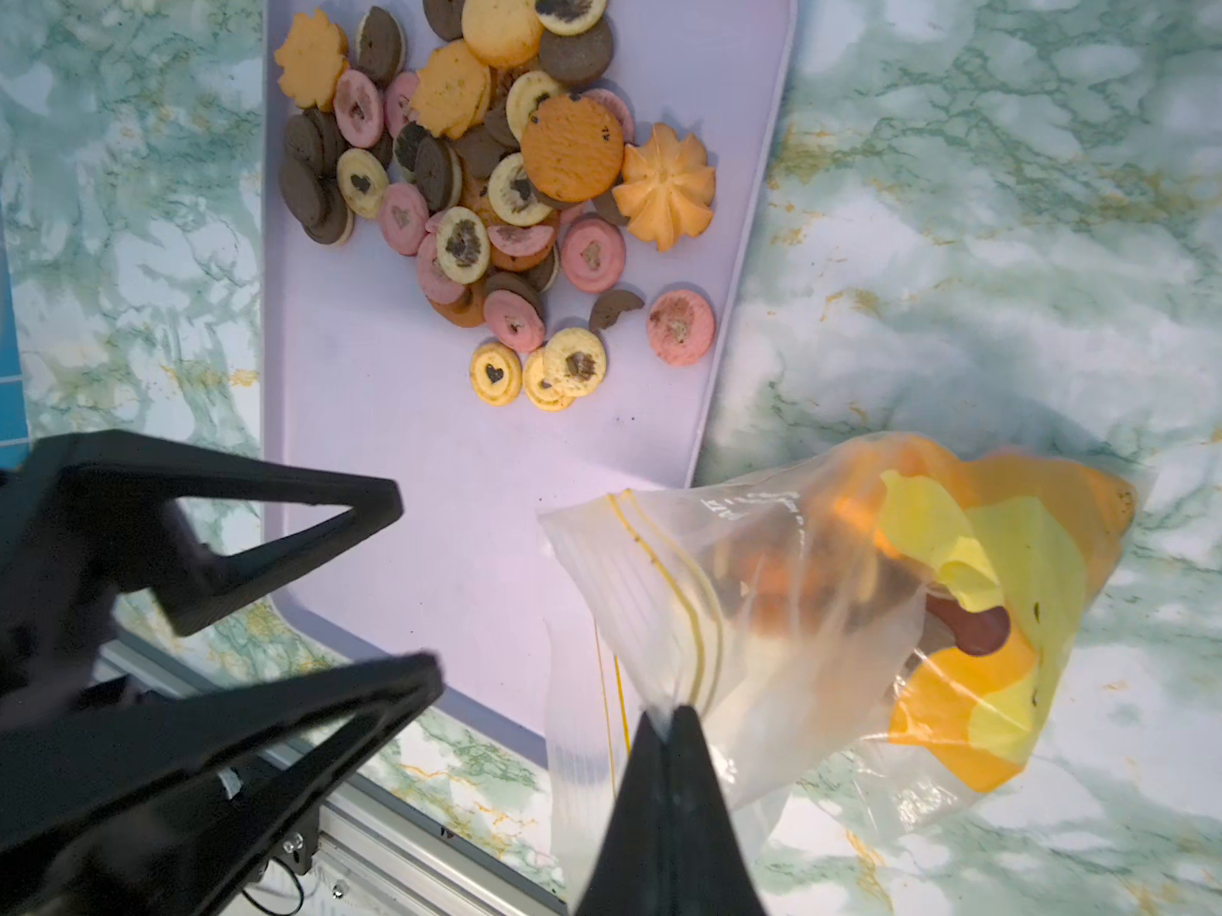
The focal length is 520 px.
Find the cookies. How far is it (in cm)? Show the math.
Location: (506, 187)
Endpoints: (497, 165), (531, 226)
Apparent size = √((531 - 497)² + (226 - 165)²) = 70 px
Actual size ≈ 3.1 cm
Distance from the camera = focal length · actual size / apparent size = 520 · 3.1 / 70 = 23.0 cm
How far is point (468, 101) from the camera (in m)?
0.228
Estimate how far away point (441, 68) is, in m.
0.235
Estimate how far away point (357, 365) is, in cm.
29.4
